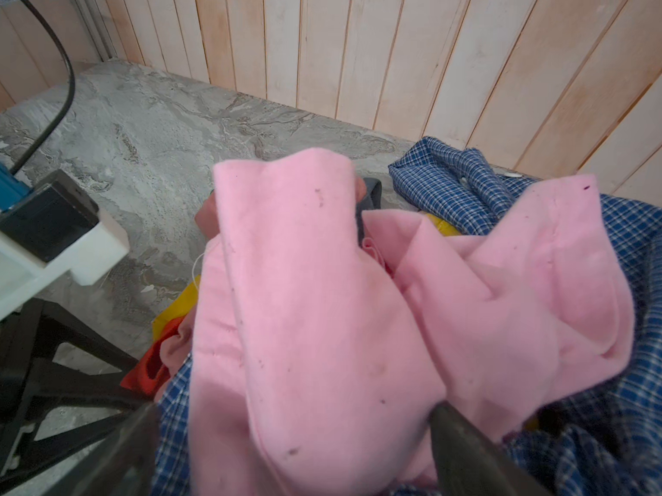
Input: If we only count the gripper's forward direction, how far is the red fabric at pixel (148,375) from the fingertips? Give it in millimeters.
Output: 75
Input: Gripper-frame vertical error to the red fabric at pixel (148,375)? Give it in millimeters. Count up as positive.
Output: -66
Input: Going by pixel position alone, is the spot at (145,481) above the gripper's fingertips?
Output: no
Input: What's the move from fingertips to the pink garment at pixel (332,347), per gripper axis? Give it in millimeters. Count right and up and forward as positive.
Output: 13, 24, 5
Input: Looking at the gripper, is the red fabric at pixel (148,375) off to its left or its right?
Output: left
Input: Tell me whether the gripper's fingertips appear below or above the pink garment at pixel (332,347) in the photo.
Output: below
